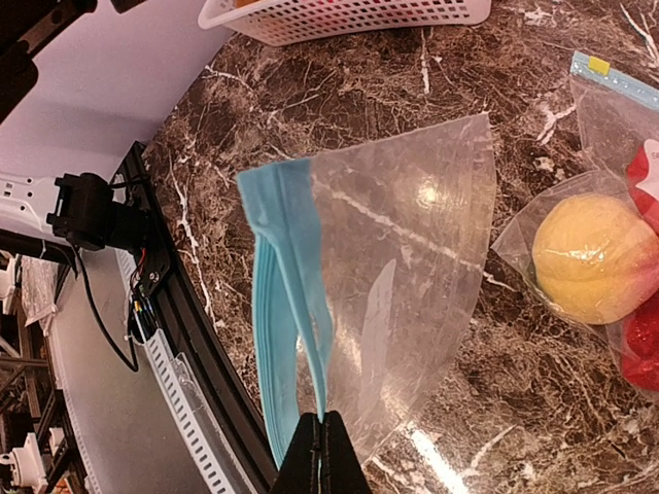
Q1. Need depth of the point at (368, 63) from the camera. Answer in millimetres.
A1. 330 millimetres

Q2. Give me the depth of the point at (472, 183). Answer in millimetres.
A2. 251 millimetres

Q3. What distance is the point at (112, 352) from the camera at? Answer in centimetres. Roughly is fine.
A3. 47 centimetres

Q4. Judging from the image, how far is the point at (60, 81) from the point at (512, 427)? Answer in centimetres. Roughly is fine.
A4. 70 centimetres

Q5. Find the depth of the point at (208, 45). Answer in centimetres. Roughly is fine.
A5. 52 centimetres

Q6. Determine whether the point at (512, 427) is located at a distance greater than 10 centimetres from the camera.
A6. yes

